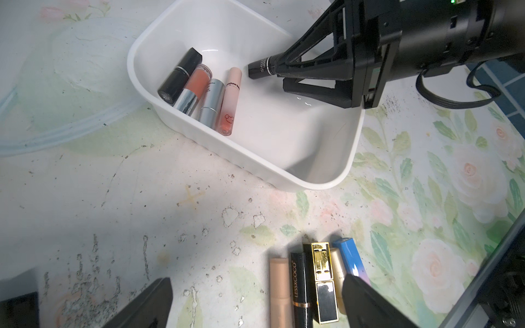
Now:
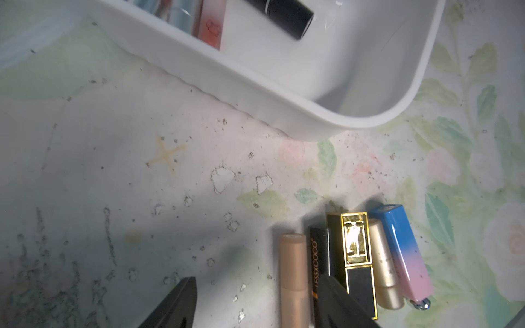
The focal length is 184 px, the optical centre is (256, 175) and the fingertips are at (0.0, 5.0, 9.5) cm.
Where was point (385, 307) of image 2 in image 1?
[343, 313]
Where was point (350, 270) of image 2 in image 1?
[318, 284]
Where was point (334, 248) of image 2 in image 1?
[308, 268]
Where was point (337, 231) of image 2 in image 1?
[309, 256]
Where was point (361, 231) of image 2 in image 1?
[325, 256]
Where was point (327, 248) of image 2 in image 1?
[303, 268]
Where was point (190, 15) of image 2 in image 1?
[215, 110]
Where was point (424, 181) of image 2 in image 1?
[369, 222]
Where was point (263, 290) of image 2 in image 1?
[257, 301]
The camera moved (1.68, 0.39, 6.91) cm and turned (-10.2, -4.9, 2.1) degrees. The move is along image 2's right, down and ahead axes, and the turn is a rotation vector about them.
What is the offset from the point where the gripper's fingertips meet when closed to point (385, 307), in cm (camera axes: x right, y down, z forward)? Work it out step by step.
In image 1: (343, 313)
Lens distortion: small, but non-square pixels can throw off triangulation
Depth by eye ≈ 14.6 cm
Right of the camera ≈ 10.3 cm
Down from the camera ≈ 9.8 cm
From the fingertips = (right, down, depth) - fingertips = (10.3, 9.8, 14.6) - (0.0, 5.0, 9.5) = (10.3, 4.8, 5.1) cm
Would the fingertips close on that exact spot? no
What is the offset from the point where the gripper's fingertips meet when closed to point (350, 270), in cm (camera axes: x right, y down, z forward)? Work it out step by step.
In image 1: (318, 284)
Lens distortion: small, but non-square pixels can throw off triangulation
Depth by eye ≈ 13.8 cm
Right of the camera ≈ 7.1 cm
Down from the camera ≈ 6.7 cm
From the fingertips = (right, down, depth) - fingertips = (7.1, 6.7, 13.8) - (0.0, 5.0, 9.5) = (7.1, 1.7, 4.3) cm
Would the fingertips close on that exact spot? no
